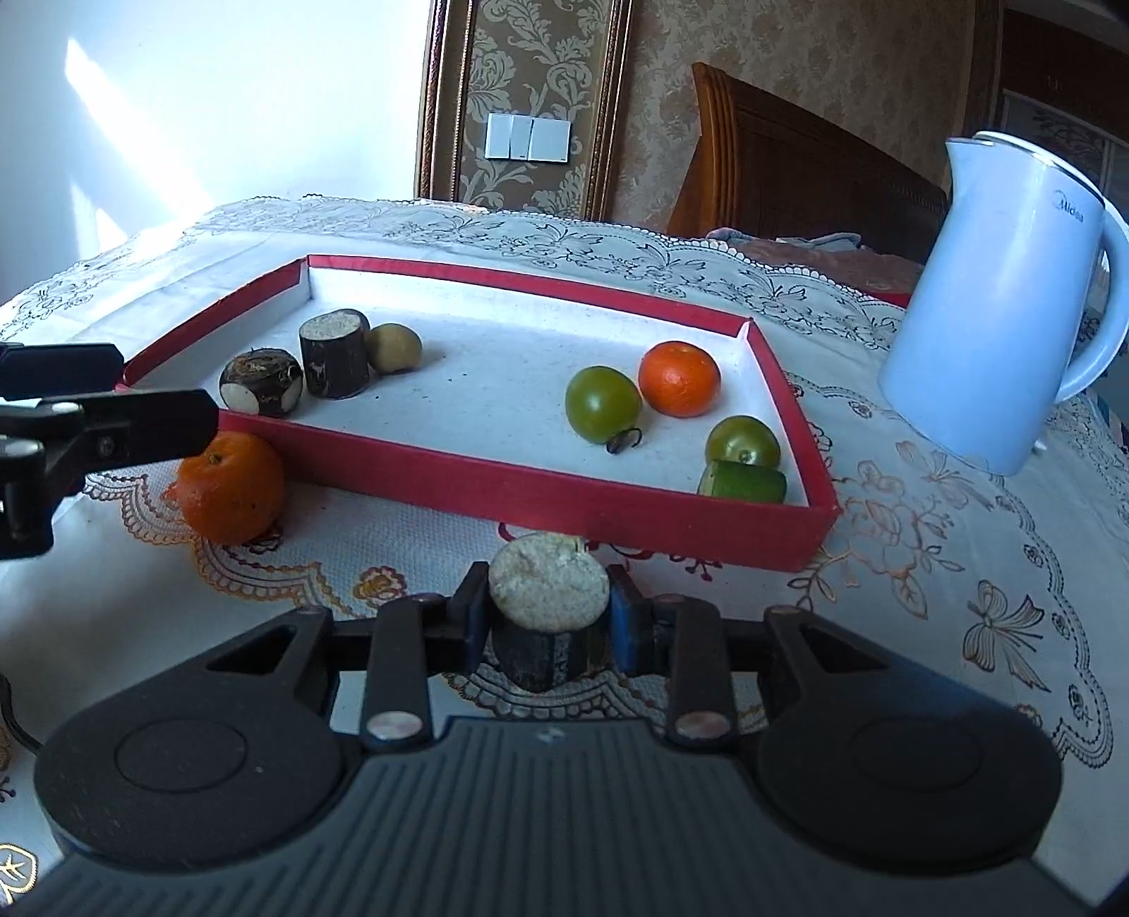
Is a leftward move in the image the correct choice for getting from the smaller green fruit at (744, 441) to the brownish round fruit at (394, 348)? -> yes
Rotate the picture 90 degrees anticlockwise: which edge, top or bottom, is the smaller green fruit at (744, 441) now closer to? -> top
